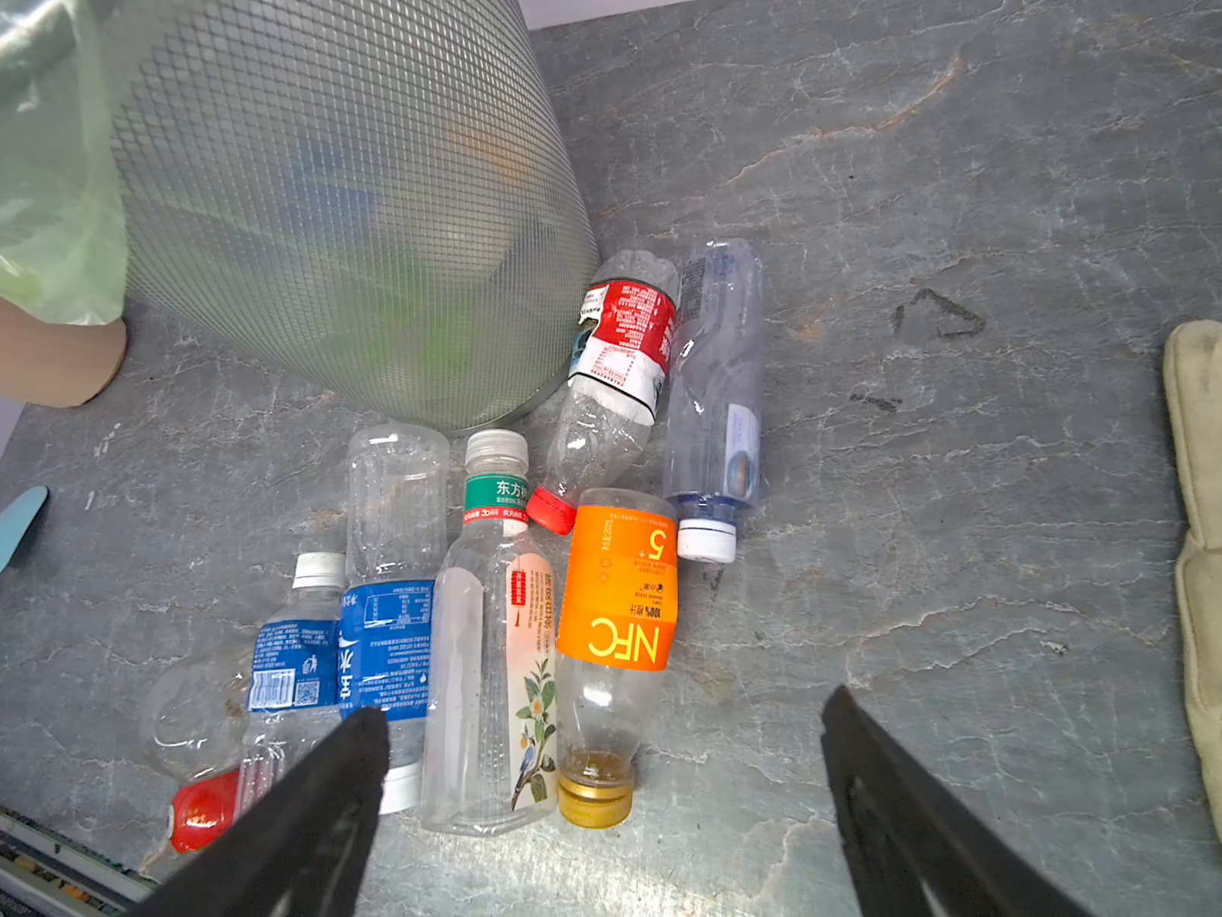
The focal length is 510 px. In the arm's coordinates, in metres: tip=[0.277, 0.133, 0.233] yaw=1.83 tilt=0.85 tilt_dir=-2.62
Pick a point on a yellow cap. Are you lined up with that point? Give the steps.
Yellow cap: pixel (594, 807)
Where the gripper would land, going straight down: (710, 671)
Gap right in the image: about -0.058 m
Gap up in the image: about -0.057 m
Image right, in the arm's axes = (cos(yaw), sin(yaw)) = (cos(1.83), sin(1.83)) = (-0.256, 0.967)
Image up, in the arm's axes = (-sin(yaw), cos(yaw)) = (-0.967, -0.256)
Move = gap right * image right + gap up * image up = -0.058 * (-0.256, 0.967) + (-0.057) * (-0.967, -0.256) = (0.070, -0.041) m
Goal = tip + move = (0.277, 0.133) + (0.070, -0.041) = (0.347, 0.092) m
Length of the move = sqrt(0.070^2 + (-0.041)^2) = 0.081 m
Lined up (within 0.02 m)? 0.081 >= 0.02, so no
